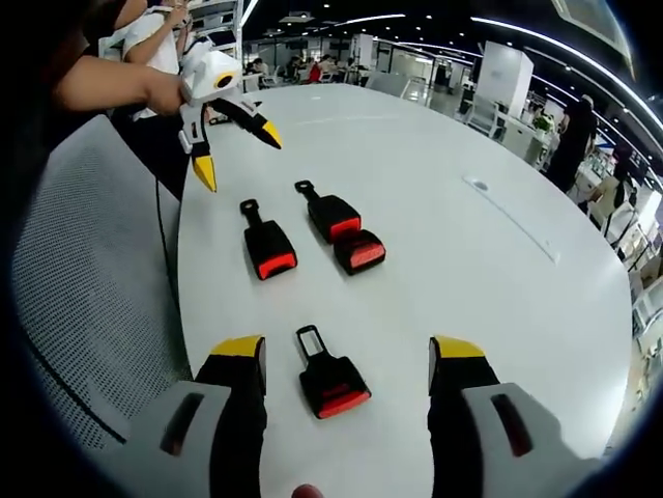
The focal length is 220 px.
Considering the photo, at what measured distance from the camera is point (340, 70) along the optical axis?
10.267 feet

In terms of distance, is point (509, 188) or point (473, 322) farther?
point (509, 188)

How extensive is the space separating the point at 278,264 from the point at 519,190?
2.233 ft

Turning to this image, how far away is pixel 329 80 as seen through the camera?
3.292 m

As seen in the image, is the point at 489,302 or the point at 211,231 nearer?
the point at 489,302

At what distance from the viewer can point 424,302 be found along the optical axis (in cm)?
23.9

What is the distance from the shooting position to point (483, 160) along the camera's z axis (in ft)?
1.857

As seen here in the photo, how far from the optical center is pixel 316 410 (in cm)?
14.2

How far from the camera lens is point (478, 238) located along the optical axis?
0.326 metres

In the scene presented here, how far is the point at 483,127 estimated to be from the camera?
2.334 m

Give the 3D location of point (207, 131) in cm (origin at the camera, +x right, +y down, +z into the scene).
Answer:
(-49.3, -42.8, 61.9)

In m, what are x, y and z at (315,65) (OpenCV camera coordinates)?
(-0.491, -3.511, 3.159)

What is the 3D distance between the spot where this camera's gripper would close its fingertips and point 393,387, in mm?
98

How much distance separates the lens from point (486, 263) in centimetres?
28.9

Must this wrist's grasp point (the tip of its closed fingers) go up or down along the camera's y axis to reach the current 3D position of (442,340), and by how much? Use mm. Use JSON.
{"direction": "up", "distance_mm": 19}

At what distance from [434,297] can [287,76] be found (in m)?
5.306

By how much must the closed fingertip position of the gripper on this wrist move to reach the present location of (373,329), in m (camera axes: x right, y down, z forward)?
(0.030, 0.024, 0.090)

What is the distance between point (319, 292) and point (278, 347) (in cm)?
7.7

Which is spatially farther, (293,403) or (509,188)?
(509,188)

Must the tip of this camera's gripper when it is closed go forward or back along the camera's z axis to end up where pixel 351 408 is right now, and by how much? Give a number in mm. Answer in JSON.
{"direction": "forward", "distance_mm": 33}

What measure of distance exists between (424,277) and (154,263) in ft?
1.204

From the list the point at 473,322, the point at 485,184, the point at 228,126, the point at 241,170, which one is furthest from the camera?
the point at 228,126

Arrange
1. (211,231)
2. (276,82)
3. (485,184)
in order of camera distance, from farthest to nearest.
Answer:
(276,82)
(485,184)
(211,231)

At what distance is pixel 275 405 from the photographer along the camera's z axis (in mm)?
154

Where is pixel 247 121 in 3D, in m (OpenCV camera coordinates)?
(-0.128, -0.171, 0.245)

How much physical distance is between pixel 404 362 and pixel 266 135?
319 millimetres

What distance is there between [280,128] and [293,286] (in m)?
0.546
